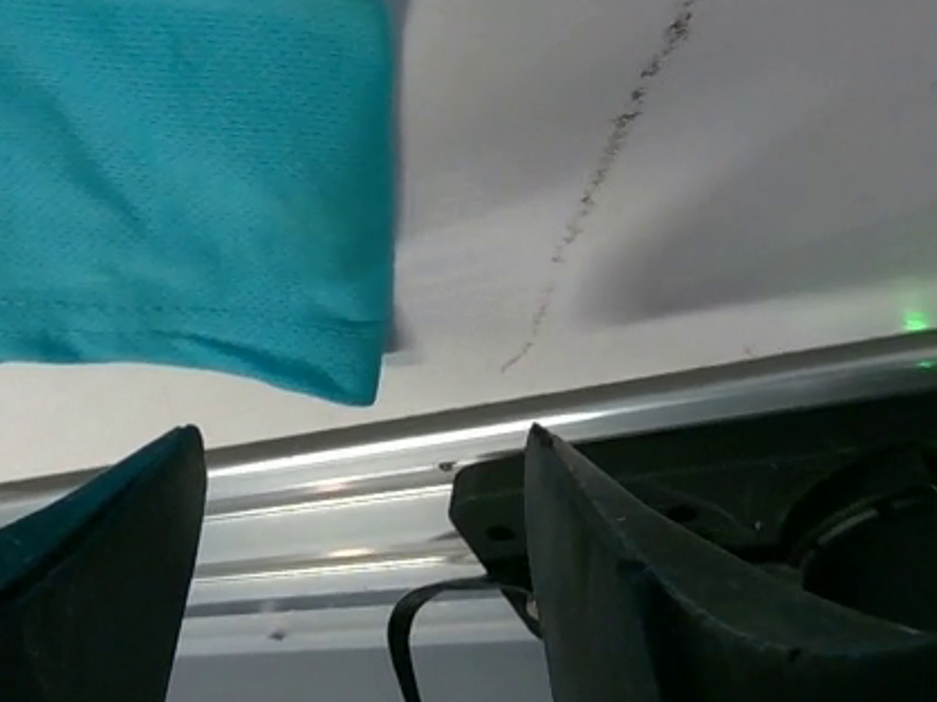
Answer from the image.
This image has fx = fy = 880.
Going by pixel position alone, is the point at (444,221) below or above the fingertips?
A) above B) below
A)
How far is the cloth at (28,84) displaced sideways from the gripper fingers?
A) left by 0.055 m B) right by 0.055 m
A)
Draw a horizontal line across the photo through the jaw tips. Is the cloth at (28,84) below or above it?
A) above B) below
A)
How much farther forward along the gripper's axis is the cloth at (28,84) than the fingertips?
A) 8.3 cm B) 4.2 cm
B)
